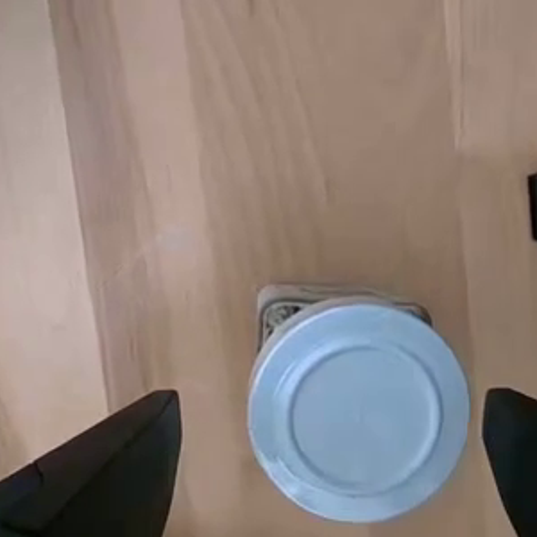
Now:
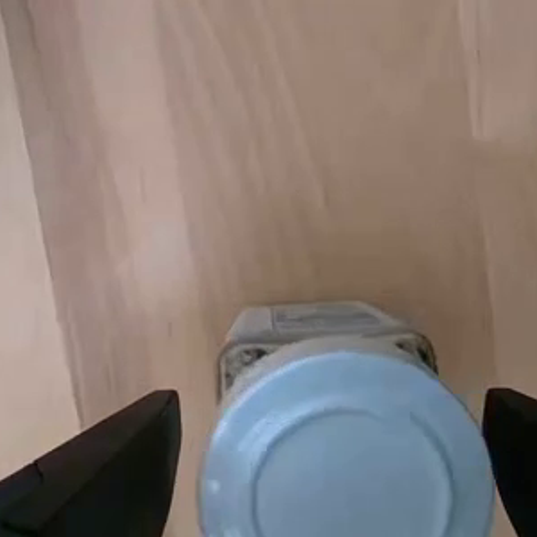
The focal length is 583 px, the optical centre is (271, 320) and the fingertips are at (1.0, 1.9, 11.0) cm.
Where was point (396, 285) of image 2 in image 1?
[390, 270]
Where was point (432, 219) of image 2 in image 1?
[419, 214]
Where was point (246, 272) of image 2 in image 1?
[257, 256]
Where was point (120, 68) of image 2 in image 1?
[152, 69]
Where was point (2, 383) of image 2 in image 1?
[37, 347]
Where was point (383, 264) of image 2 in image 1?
[379, 252]
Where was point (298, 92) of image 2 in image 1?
[307, 100]
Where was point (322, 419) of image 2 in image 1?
[344, 354]
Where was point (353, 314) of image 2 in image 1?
[358, 291]
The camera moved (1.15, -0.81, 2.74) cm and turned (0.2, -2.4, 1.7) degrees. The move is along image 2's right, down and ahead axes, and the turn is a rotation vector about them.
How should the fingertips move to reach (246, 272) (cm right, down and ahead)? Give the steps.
Same point in image 1: (257, 256)
Lens distortion: small
Corrected for the turn = (257, 256) rotated by (-0.2, 2.4, -1.7) degrees = (280, 258)
Disparity in x = 280 - 246 = 34 px
Pixels from centre = 280 - 271 = 9 px
Depth = (focal length · move right - pixels from centre · move ahead) / disparity = (583 · 1.15 - 9 · 2.74) / 34 = (670.45 - 24.66) / 34 = 645.79 / 34 = 19.0 cm
Right of the camera = (x - centre x) · depth / focal length = (246 - 271) · 19.0 / 583 = -0.8 cm
Down from the camera = (y - centre y) · depth / focal length = (272 - 320) · 19.0 / 583 = -1.6 cm
Offset = (right, down, depth) - fingertips = (-0.8, -1.6, 19.0) - (1.0, 1.9, 11.0) = (-1.8, -3.5, 8.0) cm
Would the fingertips close on that exact spot? no
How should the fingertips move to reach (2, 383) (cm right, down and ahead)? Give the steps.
Same point in image 1: (37, 347)
Lens distortion: small
Corrected for the turn = (37, 347) rotated by (-0.2, 2.4, -1.7) degrees = (66, 355)
Disparity in x = 66 - 2 = 64 px
Pixels from centre = 66 - 271 = -205 px
Depth = (focal length · move right - pixels from centre · move ahead) / disparity = (583 · 1.15 - (-205) · 2.74) / 64 = (670.45 - (-561.7)) / 64 = 1232.15 / 64 = 19.3 cm
Right of the camera = (x - centre x) · depth / focal length = (2 - 271) · 19.3 / 583 = -8.9 cm
Down from the camera = (y - centre y) · depth / focal length = (383 - 320) · 19.3 / 583 = 2.1 cm
Offset = (right, down, depth) - fingertips = (-8.9, 2.1, 19.3) - (1.0, 1.9, 11.0) = (-9.9, 0.2, 8.3) cm
Would the fingertips close on that exact spot? no
